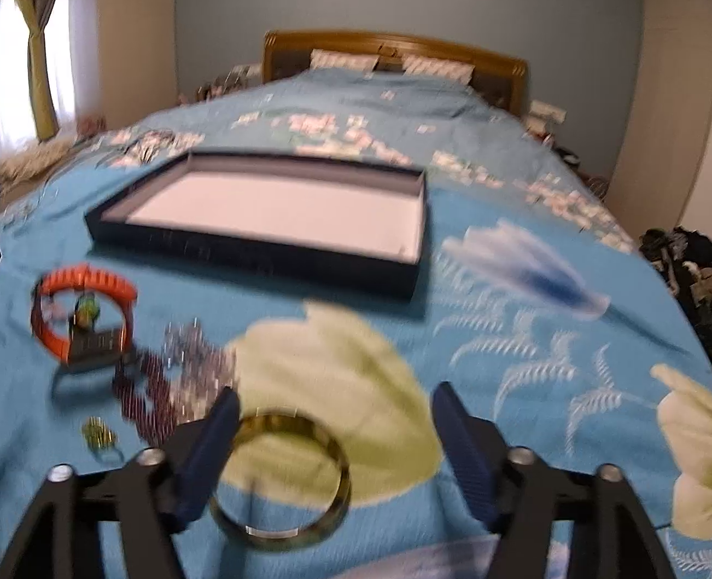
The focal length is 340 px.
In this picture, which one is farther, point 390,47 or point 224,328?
point 390,47

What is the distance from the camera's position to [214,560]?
9.0 cm

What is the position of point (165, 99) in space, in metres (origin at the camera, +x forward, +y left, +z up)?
(2.246, 1.615, 1.692)

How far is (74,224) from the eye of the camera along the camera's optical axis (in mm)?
277

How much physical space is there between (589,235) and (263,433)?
2.293 ft

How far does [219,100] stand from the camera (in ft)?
4.302

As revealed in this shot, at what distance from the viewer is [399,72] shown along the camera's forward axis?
1800 millimetres

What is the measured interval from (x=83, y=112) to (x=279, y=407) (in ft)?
9.877

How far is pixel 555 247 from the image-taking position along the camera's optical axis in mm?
305

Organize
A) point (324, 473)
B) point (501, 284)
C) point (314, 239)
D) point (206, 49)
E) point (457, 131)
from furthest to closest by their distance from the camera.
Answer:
point (206, 49) > point (457, 131) > point (314, 239) > point (501, 284) > point (324, 473)

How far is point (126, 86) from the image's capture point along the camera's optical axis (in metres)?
1.795

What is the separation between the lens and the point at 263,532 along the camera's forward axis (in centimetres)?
10.3

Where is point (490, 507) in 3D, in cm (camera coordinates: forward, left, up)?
(6.0, -3.2, -4.9)

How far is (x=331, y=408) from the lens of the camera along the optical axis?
15.4cm

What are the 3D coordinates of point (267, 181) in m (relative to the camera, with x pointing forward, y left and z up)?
(0.361, 0.099, 0.124)

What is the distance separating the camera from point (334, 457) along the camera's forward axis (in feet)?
0.438

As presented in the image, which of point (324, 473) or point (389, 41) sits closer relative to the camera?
point (324, 473)

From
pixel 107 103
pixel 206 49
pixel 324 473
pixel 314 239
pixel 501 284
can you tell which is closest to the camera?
pixel 324 473

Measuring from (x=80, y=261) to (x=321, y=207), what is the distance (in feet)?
0.779

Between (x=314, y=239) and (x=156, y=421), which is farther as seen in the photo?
(x=314, y=239)

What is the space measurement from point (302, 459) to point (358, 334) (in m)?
0.082

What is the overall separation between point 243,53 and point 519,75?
2018 mm

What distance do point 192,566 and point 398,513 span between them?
87 mm
